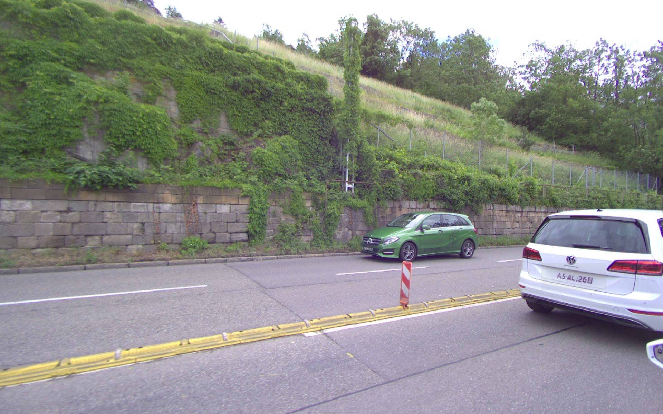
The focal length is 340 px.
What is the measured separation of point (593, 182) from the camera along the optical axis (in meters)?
24.9

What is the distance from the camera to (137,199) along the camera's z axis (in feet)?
31.2

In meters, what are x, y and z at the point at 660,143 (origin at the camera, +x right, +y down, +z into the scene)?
(29.93, -5.82, 31.15)

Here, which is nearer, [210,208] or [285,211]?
[210,208]

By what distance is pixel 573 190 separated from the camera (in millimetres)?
21904

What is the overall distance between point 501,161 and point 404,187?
13.9 metres

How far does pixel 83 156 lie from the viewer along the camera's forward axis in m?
9.44

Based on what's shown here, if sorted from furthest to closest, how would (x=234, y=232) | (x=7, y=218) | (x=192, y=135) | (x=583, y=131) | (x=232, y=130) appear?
(x=583, y=131) > (x=232, y=130) > (x=192, y=135) > (x=234, y=232) > (x=7, y=218)

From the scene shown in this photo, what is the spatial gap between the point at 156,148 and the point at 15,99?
3802mm

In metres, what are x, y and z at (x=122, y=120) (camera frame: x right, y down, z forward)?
(-6.09, -2.48, 9.80)

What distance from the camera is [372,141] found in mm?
16643

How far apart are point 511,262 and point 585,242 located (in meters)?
0.81

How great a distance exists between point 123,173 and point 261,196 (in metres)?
4.08

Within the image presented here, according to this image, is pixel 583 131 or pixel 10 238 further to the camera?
pixel 583 131

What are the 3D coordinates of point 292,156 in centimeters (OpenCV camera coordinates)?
(-157, -193, 1299)

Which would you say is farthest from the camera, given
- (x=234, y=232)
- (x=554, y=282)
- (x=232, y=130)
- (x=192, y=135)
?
(x=232, y=130)

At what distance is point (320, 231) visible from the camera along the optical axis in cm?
1224

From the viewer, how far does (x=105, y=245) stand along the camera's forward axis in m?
8.98

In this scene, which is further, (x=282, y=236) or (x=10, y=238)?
(x=282, y=236)

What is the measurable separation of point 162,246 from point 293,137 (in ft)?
21.6

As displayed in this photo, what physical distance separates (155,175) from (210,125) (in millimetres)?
3152

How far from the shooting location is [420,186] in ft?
48.3

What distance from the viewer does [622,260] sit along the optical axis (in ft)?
11.5
